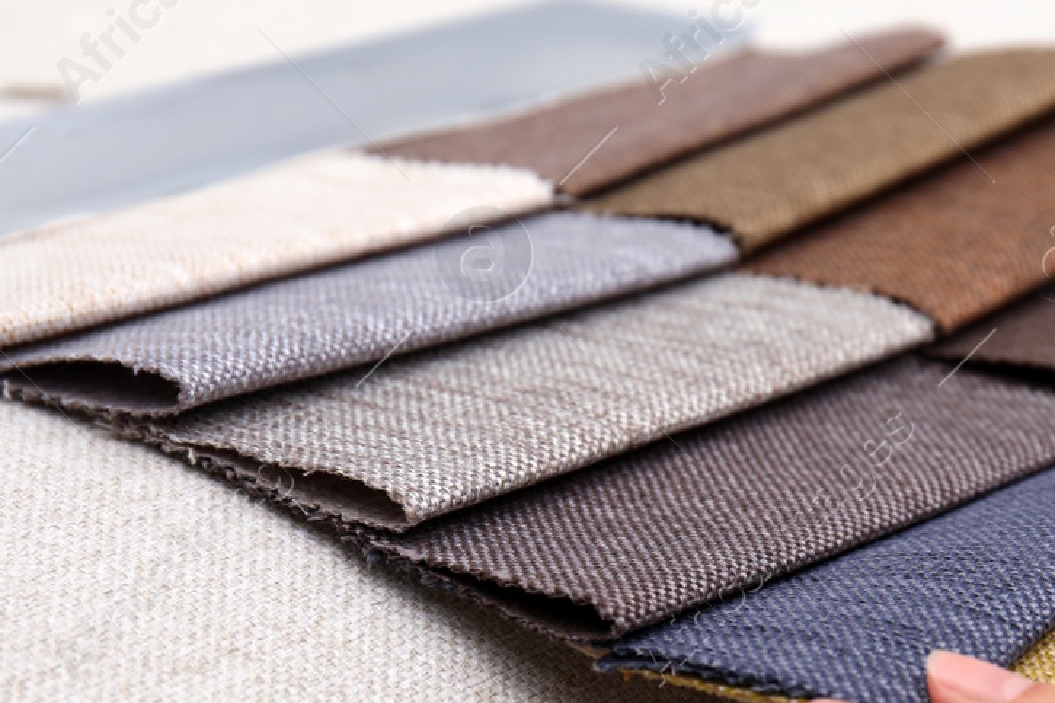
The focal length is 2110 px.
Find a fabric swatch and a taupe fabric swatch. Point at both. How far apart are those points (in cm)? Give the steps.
Fabric swatch: pixel (165, 251), depth ≈ 36.5 cm
Taupe fabric swatch: pixel (537, 399), depth ≈ 33.4 cm
Difference in the image plane ≈ 7.3 cm
Depth difference = 36.5 − 33.4 = 3.1 cm
Total distance = √(difference in the image plane² + depth difference²) = √(7.3² + 3.1²) = 7.9 cm
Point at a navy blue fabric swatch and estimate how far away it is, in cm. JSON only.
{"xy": [962, 572], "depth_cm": 30.8}
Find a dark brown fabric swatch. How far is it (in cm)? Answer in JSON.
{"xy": [751, 497], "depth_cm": 32.7}
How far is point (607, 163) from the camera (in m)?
0.432
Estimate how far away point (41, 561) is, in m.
0.308
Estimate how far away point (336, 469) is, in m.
0.309
